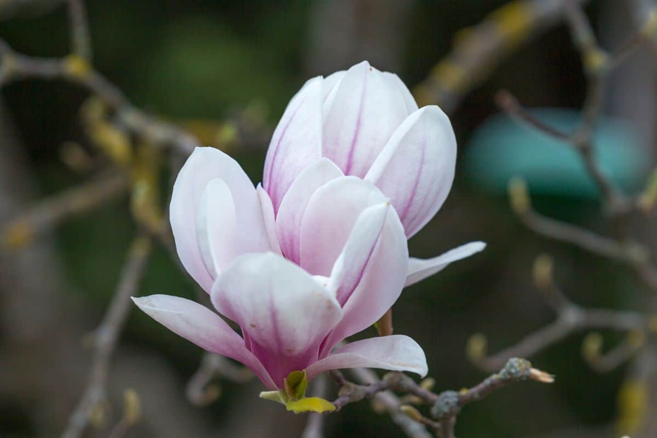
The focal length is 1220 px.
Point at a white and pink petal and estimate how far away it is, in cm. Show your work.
Position in the image: (201, 329)
Opposite edges: (133, 297), (278, 387)
Span in pixels = sqrt((278 - 133)^2 + (387 - 297)^2) = 171 px
Actual span ≈ 6.8 cm
Distance = focal length * actual span / span in pixels = 1220 * 6.8 / 171 = 48.5 cm
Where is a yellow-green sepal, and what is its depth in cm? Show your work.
Position in the image: (298, 395)
Opposite edges: (263, 391), (334, 408)
Span in pixels = sqrt((334 - 263)^2 + (408 - 391)^2) = 73 px
Actual span ≈ 2.9 cm
Distance = focal length * actual span / span in pixels = 1220 * 2.9 / 73 = 48.5 cm
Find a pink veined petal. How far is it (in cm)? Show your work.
Position in the image: (374, 284)
Opposite edges: (323, 356), (403, 229)
Span in pixels = sqrt((403 - 323)^2 + (356 - 229)^2) = 150 px
Actual span ≈ 5.9 cm
Distance = focal length * actual span / span in pixels = 1220 * 5.9 / 150 = 48.0 cm
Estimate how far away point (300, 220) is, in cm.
49.4
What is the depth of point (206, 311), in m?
0.488
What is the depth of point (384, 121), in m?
0.518
